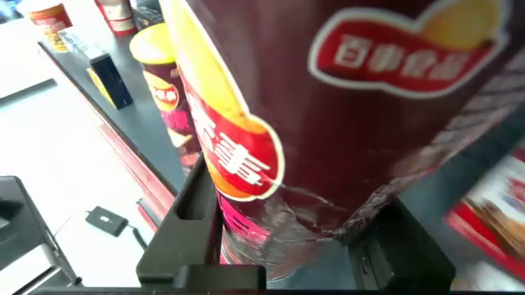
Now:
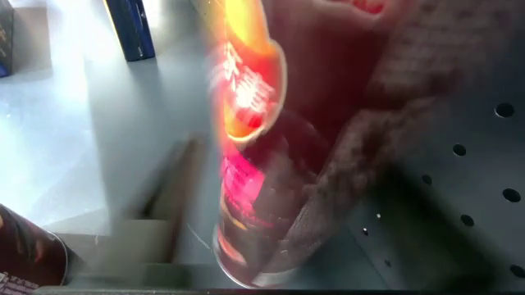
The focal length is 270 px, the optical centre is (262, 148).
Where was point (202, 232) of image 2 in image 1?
hidden
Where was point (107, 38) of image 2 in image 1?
hidden
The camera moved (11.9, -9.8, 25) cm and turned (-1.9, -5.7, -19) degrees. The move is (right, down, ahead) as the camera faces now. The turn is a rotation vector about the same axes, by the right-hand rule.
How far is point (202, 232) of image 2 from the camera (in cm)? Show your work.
In image 1: hidden, so can't triangulate
Depth by eye ≈ 21.1 cm
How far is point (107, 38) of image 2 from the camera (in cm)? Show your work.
In image 1: hidden, so can't triangulate
Depth by eye ≈ 36.8 cm
